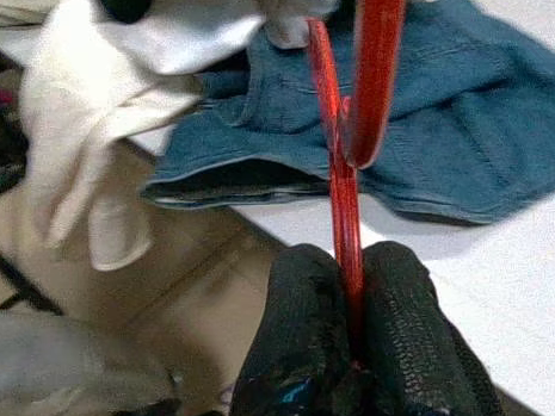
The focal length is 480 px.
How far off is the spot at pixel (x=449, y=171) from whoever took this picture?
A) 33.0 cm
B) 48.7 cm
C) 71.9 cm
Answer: A
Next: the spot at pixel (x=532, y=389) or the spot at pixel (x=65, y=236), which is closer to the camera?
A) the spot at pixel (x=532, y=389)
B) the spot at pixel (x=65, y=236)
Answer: A
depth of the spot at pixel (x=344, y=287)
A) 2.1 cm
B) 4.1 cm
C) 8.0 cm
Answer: C
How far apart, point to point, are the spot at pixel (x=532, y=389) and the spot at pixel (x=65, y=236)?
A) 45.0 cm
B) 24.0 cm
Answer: A
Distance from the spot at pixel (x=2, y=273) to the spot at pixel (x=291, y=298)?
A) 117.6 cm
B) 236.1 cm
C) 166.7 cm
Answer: A
